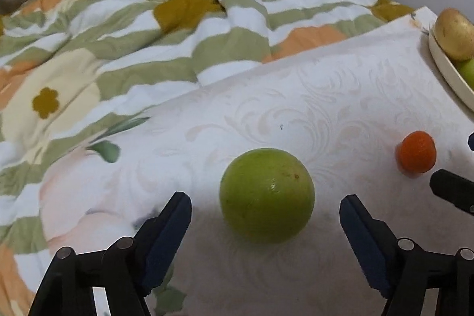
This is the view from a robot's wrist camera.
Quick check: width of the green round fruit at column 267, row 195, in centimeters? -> roughly 4.9 cm
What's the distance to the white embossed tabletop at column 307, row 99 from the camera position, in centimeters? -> Its depth is about 19.5 cm.
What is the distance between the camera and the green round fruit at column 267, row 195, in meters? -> It's 0.105 m away.
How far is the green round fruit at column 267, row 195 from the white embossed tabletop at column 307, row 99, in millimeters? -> Straight line: 112 mm.
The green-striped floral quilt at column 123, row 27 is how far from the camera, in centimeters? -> That's 42.7 cm.
